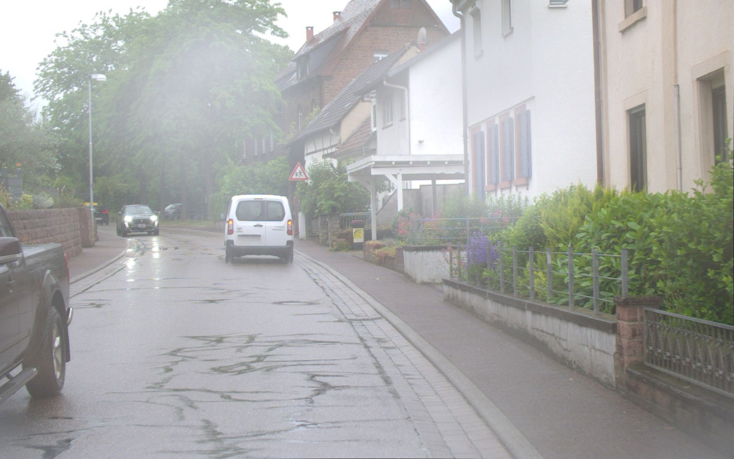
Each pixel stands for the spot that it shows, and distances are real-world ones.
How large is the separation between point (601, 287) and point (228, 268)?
787 inches

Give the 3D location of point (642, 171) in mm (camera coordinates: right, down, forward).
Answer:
(3975, -760, 18767)

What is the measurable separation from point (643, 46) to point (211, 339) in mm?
7574

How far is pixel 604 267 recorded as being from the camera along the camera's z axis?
1187cm

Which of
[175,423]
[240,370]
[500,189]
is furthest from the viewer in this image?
[500,189]

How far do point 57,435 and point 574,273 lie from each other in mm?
5915

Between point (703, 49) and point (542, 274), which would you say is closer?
point (542, 274)

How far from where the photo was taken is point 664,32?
677 inches

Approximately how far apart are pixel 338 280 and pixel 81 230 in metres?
13.7

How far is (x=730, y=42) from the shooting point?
558 inches

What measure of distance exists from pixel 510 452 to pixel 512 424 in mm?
898

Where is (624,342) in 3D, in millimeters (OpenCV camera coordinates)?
(1942, 874, 9804)

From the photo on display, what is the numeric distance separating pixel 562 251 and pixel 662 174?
4.10 metres

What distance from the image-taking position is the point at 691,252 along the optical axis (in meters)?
8.94

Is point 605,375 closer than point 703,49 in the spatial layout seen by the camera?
Yes

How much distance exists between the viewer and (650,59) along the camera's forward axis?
1788 cm

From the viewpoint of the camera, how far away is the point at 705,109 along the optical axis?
15.2 metres

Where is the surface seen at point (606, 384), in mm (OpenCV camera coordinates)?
(1938, 1266, 10469)

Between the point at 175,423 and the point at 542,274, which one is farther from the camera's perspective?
the point at 542,274

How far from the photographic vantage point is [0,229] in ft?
30.9

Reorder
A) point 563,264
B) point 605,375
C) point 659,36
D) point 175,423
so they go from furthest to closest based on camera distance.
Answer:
point 659,36, point 563,264, point 605,375, point 175,423

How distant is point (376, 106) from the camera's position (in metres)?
59.1

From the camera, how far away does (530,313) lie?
1352 centimetres
